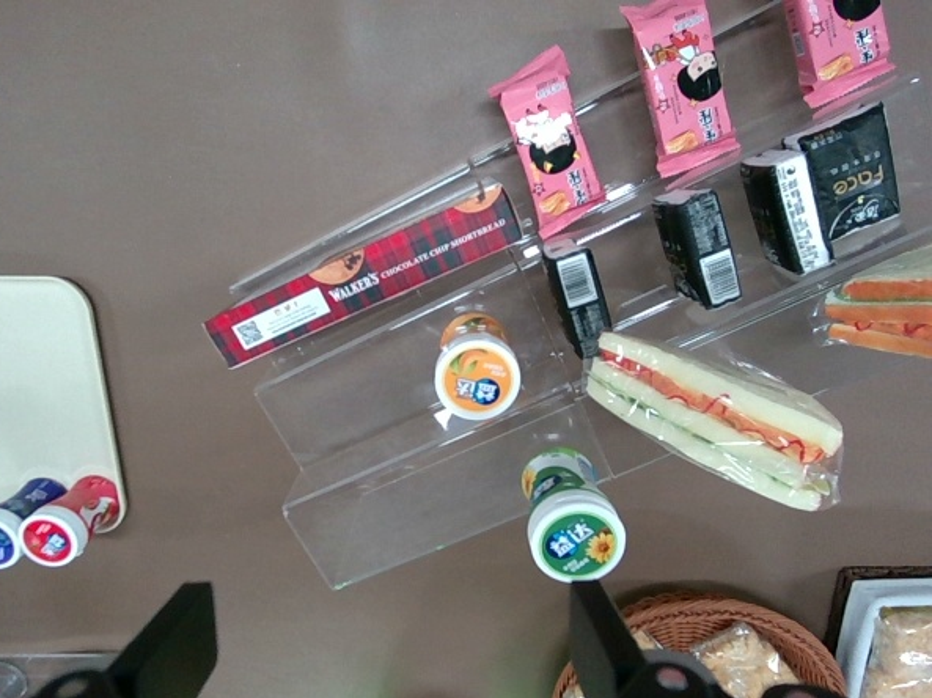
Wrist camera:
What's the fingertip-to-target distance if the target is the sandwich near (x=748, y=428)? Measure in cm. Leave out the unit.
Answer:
25.0
